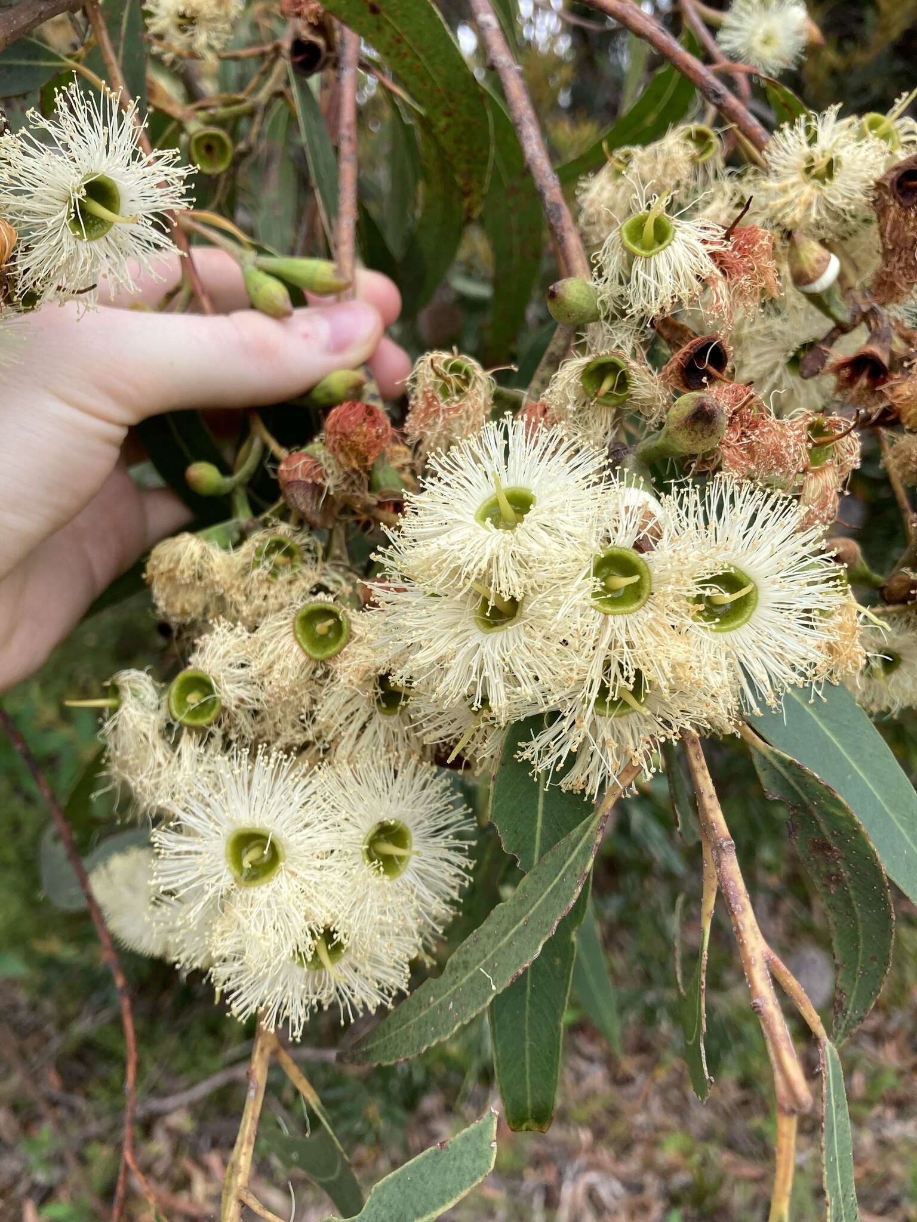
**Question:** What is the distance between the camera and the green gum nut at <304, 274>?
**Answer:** Looks like 24.5 centimeters.

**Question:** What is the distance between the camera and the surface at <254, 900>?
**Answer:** Looks like 21.8 centimeters.

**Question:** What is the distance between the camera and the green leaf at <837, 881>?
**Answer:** Looks like 20.1 centimeters.

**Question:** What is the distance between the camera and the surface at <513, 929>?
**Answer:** Looks like 19.0 centimeters.

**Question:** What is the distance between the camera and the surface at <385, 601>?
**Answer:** Looks like 19.7 centimeters.

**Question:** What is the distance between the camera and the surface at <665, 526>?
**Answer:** Looks like 18.2 centimeters.

